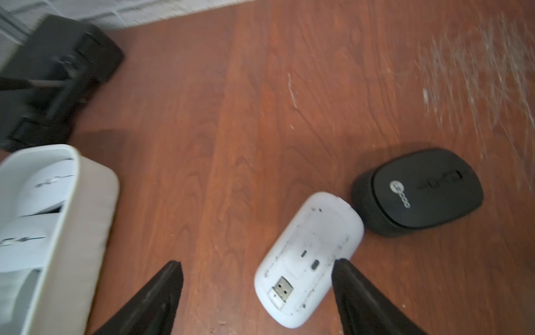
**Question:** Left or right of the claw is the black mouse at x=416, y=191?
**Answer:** Should be right.

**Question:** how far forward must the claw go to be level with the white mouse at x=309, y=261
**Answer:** 4.5 cm in the pointing direction.

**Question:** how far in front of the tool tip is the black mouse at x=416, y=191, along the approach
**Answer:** 6.7 cm from the fingertips.

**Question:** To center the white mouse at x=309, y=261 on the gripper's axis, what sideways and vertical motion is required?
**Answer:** Move 4.2 cm to the right and 5.0 cm down.

